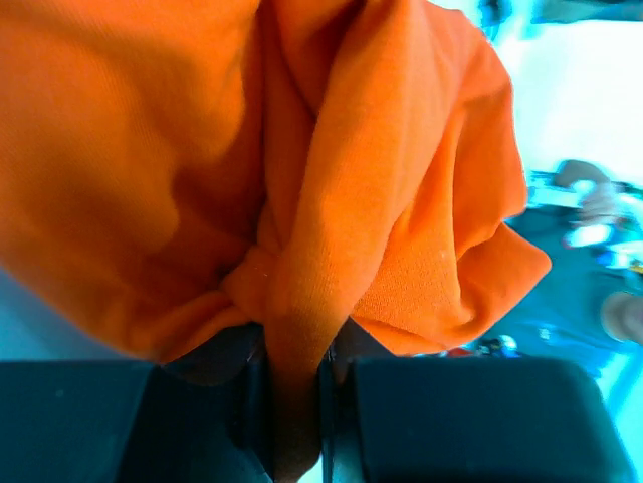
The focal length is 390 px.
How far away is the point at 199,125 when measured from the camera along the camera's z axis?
11.4 centimetres

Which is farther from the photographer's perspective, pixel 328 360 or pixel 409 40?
pixel 409 40

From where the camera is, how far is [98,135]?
0.339 ft

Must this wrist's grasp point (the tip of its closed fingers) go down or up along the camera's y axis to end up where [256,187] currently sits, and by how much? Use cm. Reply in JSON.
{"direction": "up", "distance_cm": 3.7}

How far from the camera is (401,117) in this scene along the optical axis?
0.107 metres

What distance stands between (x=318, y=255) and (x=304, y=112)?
0.182 feet

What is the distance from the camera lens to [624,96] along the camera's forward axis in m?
1.570

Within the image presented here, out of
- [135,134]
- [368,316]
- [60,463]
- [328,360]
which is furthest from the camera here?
[368,316]

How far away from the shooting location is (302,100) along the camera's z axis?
0.127 meters

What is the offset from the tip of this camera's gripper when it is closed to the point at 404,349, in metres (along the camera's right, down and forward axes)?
(0.042, 0.025, 0.014)

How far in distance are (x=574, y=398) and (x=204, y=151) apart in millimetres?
110

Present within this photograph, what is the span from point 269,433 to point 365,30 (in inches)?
4.45

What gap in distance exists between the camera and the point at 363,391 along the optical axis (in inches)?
1.34

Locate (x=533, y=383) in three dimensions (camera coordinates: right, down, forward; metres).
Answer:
(0.018, 0.011, 0.033)

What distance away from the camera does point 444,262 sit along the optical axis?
15.7 centimetres

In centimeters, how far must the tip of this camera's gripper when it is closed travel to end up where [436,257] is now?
5.4

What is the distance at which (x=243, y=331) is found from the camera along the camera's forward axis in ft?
0.315

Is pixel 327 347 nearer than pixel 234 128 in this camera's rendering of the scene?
Yes

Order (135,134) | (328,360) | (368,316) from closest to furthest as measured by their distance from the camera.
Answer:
(328,360) < (135,134) < (368,316)

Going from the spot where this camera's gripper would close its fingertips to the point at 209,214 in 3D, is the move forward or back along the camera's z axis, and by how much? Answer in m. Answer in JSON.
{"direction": "back", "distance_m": 0.022}

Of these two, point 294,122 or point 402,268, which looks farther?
point 402,268

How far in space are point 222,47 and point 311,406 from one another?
0.326 feet

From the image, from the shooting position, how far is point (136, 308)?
0.406 ft

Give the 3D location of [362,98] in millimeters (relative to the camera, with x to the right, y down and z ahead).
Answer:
(12, -40, 105)

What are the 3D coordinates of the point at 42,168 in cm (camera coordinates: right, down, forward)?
(-7.1, -2.0, 10.1)

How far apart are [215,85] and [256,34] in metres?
0.021

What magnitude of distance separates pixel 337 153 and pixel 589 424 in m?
0.082
